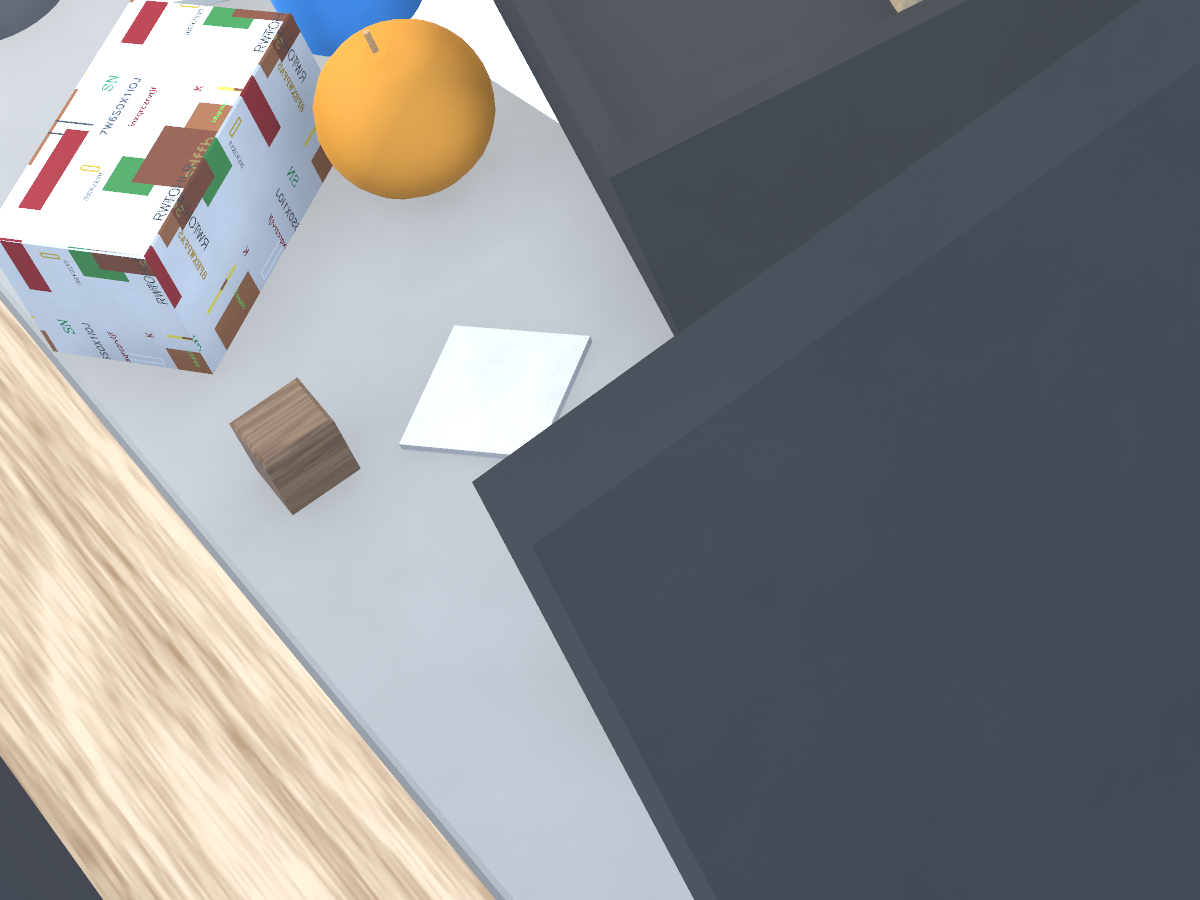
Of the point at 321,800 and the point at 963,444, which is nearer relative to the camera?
the point at 963,444

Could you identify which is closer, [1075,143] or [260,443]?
[1075,143]

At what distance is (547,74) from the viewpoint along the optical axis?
4.550ft

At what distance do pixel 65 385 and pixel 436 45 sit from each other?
4.308 ft

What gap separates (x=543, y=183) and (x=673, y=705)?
0.803m

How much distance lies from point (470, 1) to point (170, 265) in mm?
196

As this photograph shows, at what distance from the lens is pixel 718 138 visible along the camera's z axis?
130.6cm

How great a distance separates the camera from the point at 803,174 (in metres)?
1.329

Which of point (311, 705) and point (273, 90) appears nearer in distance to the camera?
point (273, 90)

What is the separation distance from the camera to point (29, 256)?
4.789 ft

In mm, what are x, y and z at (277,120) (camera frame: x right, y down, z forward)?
(-122, -124, 1491)

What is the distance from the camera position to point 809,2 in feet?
4.921

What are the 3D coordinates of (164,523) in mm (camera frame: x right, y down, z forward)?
(-289, 49, 2624)

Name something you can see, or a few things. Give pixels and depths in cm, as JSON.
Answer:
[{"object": "block", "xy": [295, 446], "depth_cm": 139.8}, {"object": "tile", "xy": [494, 391], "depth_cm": 142.1}]

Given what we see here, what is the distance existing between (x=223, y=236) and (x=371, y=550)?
149mm

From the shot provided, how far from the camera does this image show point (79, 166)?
4.824 ft

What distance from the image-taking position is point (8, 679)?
2578mm

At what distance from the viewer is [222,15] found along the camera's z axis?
150.0 centimetres
